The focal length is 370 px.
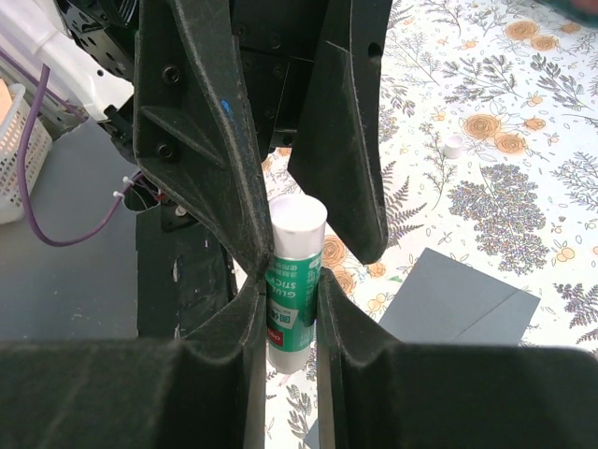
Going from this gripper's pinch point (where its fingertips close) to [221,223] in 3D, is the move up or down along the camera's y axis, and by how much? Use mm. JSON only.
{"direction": "up", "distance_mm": 21}

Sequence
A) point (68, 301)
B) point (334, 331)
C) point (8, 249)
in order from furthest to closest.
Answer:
point (8, 249) > point (68, 301) > point (334, 331)

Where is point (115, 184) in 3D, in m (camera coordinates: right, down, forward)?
(-0.297, -0.071, 0.588)

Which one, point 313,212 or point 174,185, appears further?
point 174,185

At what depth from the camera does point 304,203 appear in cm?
11.6

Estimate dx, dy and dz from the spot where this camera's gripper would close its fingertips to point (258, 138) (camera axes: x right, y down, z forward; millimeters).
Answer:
(-18, -61, 21)

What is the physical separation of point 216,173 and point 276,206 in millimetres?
26

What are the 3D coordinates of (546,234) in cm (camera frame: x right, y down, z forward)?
(23.8, 0.5, 35.1)

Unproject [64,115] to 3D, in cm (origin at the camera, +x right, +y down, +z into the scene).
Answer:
(-46.6, -22.4, 72.0)

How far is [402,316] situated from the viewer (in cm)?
35.1

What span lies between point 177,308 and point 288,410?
18.0 cm

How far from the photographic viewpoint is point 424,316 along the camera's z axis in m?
0.34

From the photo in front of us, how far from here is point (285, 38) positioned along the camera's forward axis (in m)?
0.15

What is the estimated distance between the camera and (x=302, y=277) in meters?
0.12

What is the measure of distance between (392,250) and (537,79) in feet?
0.95

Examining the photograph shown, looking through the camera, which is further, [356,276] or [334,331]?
[356,276]

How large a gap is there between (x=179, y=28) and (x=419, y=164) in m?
0.37

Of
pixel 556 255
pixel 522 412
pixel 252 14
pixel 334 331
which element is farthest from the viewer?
pixel 556 255

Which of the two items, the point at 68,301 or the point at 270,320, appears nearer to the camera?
the point at 270,320

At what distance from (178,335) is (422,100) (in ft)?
1.39

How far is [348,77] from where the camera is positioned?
0.13 metres

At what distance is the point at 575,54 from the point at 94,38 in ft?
1.73

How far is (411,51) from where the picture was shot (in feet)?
1.77

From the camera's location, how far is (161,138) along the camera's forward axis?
0.14m

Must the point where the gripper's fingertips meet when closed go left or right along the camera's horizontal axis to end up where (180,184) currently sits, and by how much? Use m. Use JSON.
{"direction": "left", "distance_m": 0.044}

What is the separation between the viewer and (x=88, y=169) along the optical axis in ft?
2.07

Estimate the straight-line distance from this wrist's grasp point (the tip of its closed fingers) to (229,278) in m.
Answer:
0.30
